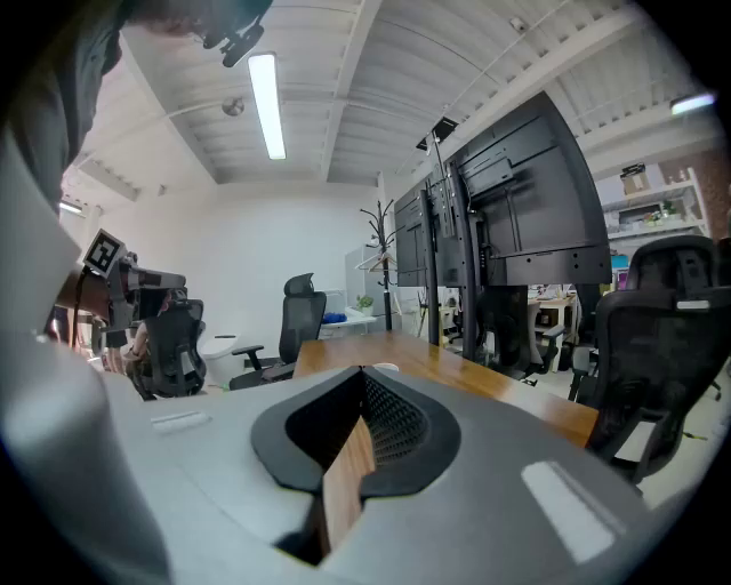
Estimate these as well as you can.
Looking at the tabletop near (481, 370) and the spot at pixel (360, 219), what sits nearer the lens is the tabletop near (481, 370).
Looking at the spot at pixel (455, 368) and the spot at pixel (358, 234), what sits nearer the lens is the spot at pixel (455, 368).
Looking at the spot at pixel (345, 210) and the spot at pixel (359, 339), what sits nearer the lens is the spot at pixel (359, 339).
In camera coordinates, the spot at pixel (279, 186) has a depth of 7.6 ft.
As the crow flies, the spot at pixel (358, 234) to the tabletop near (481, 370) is 8.2 ft.
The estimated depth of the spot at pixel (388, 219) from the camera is 8.2 ft.
